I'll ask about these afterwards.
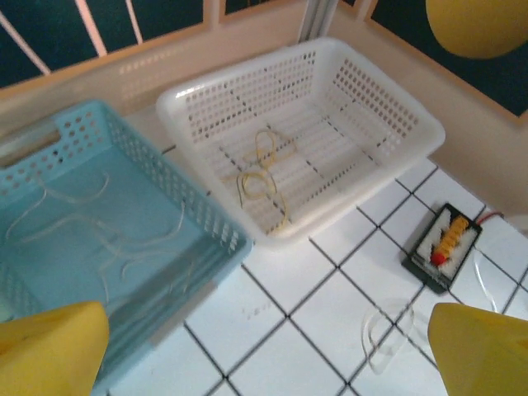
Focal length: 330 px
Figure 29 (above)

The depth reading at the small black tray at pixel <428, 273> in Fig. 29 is 44.5 cm.
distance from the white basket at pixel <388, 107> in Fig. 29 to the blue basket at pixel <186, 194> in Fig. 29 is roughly 34.9 cm
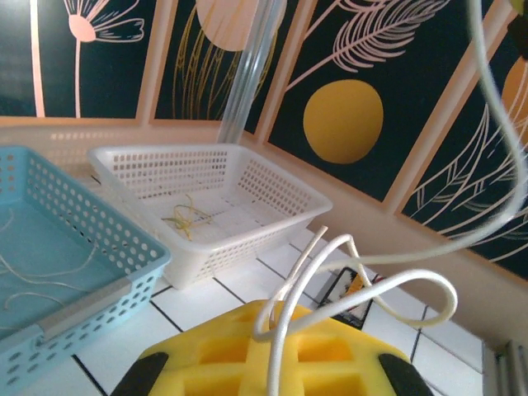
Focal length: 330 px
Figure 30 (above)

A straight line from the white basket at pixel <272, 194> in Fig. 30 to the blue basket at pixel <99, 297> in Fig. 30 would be 42.9 cm long.
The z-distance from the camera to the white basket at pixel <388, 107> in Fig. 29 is 52.3 cm.
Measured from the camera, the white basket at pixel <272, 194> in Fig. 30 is 66.3 cm away.
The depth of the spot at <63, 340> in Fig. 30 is 28.2 cm.
